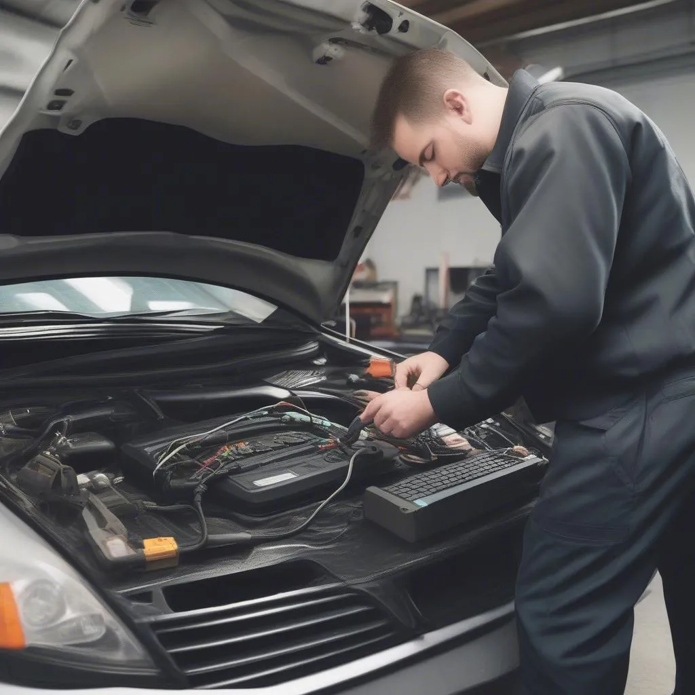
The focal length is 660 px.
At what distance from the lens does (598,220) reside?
0.86 m

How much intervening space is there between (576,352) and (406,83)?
1.68 ft

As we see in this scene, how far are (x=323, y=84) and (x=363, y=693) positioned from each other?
1121mm

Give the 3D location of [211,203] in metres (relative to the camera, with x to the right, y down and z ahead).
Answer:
(-0.34, -0.36, 1.62)

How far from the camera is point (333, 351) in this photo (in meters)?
1.99

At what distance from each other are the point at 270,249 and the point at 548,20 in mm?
2905

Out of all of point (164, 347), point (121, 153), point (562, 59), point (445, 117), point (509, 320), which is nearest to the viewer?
point (509, 320)

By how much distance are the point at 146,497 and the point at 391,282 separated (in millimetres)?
4871

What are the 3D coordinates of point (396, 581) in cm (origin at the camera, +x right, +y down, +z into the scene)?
(7, 36, 99)

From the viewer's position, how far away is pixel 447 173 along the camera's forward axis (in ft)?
3.69

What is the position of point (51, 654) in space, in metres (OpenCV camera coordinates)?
(-0.35, 0.36, 0.77)

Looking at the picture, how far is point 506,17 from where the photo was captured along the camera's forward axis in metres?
3.71

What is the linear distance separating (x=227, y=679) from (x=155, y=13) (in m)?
1.00

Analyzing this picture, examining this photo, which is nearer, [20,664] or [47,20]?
[20,664]

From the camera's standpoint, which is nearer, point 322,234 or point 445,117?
point 445,117

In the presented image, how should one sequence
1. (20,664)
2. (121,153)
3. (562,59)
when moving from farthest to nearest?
(562,59)
(121,153)
(20,664)

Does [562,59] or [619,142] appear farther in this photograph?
[562,59]

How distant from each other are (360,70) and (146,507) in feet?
3.06

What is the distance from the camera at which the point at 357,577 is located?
0.99 m

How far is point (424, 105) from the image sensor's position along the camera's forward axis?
1058 millimetres

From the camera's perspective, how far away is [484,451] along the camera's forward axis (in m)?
1.42

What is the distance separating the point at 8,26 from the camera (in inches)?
43.3

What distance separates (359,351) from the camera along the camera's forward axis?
196cm
